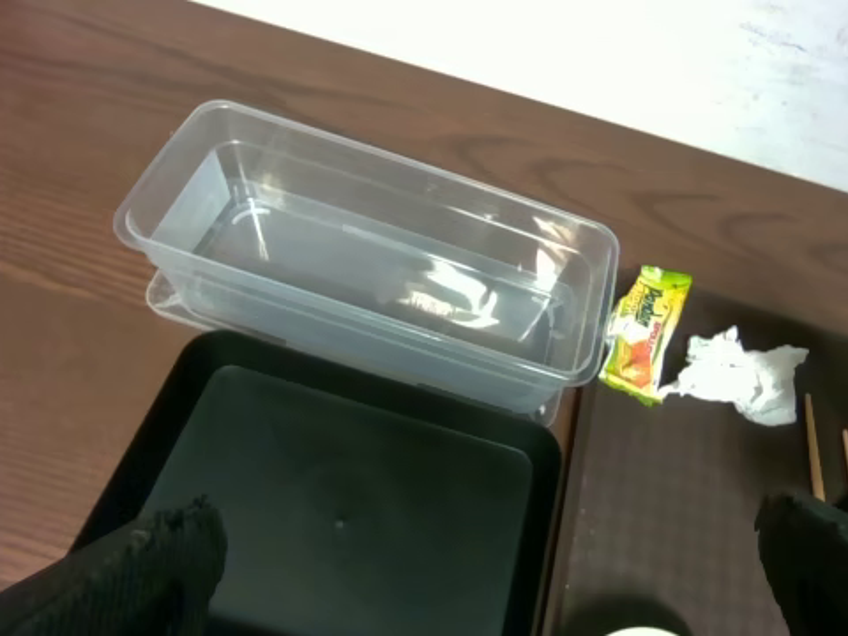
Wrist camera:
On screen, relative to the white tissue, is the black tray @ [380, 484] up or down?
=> Down.
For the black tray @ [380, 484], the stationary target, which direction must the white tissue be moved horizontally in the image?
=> Left.
